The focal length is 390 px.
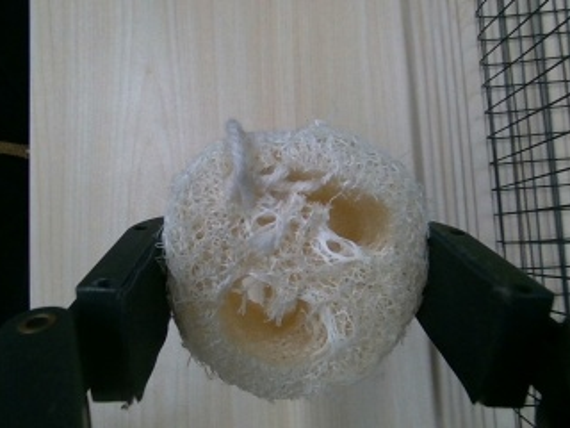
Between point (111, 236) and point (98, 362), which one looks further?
point (111, 236)

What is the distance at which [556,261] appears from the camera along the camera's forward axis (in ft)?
0.657

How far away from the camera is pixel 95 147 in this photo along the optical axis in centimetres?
20.4

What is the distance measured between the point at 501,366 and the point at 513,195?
0.158 metres

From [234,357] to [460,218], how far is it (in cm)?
16.5

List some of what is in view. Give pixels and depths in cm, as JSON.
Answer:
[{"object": "basket", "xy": [553, 134], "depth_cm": 20.5}, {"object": "loofah", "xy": [296, 259], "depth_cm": 7.2}]

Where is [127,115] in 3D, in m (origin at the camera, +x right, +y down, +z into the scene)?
(-0.087, -0.054, 0.206)

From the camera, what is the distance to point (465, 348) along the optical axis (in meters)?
0.076

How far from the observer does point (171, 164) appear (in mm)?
204

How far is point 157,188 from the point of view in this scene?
202 millimetres

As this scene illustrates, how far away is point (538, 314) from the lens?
0.067 meters

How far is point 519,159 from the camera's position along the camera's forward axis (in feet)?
0.672

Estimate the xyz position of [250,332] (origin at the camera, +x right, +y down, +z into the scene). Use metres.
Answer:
(-0.007, 0.023, 0.074)

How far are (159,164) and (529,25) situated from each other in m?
0.207

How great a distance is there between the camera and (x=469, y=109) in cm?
20.7

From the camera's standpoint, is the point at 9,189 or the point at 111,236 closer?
the point at 111,236

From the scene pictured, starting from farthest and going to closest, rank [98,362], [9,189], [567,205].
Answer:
1. [9,189]
2. [567,205]
3. [98,362]

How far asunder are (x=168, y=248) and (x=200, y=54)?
0.168m
